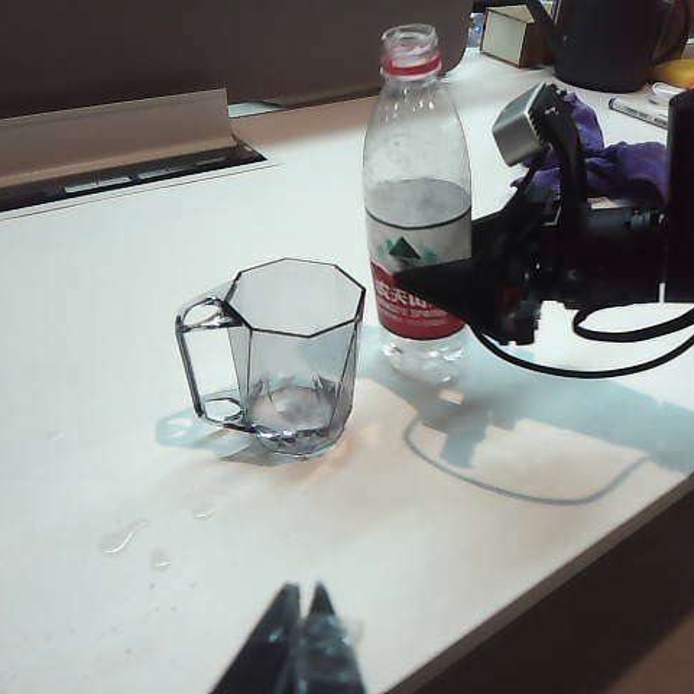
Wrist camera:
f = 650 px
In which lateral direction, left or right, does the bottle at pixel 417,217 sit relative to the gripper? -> Right
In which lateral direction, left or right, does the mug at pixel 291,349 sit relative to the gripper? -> Left
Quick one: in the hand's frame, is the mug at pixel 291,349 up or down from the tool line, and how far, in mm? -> Down: 90 mm
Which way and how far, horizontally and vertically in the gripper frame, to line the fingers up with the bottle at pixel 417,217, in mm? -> Right: 35 mm and down: 38 mm
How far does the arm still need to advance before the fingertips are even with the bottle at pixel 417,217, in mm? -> 304 mm
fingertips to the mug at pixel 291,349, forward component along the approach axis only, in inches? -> 9.4 in
